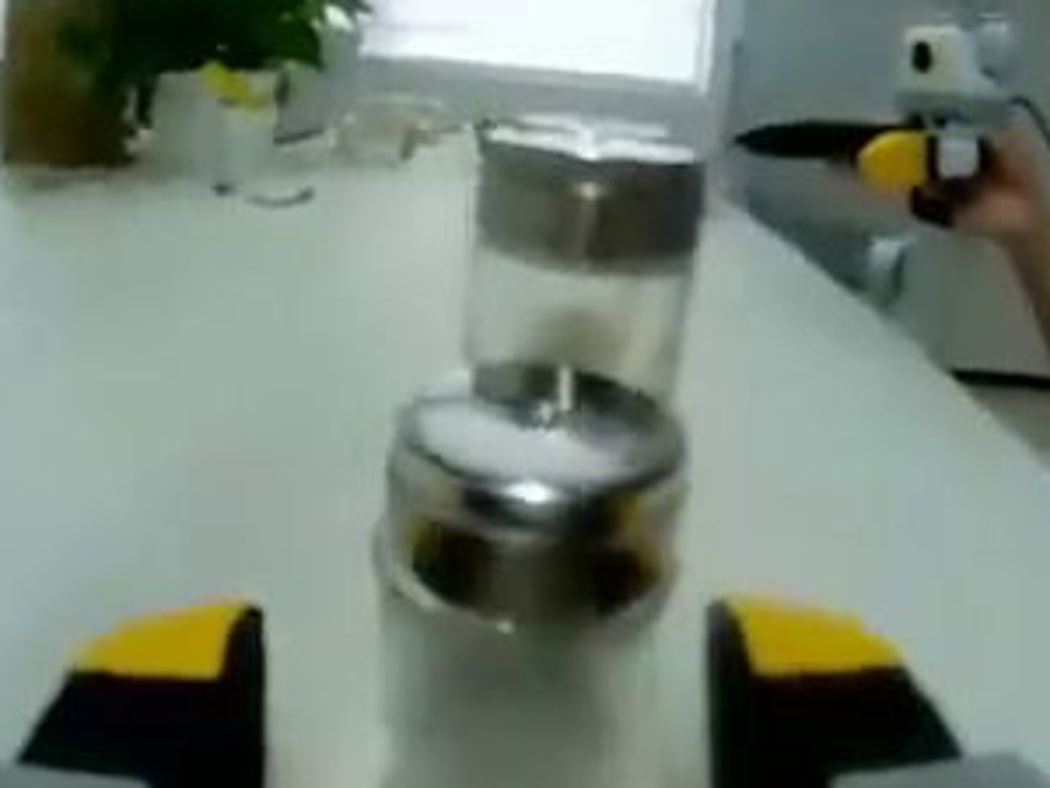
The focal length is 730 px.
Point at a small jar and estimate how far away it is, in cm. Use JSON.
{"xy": [589, 208], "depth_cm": 14.9}
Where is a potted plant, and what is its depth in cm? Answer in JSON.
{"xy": [208, 1], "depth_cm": 76.8}
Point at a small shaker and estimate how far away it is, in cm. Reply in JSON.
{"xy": [533, 481], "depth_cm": 8.9}
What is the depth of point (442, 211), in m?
0.722
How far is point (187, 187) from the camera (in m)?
0.763
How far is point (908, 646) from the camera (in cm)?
16.7
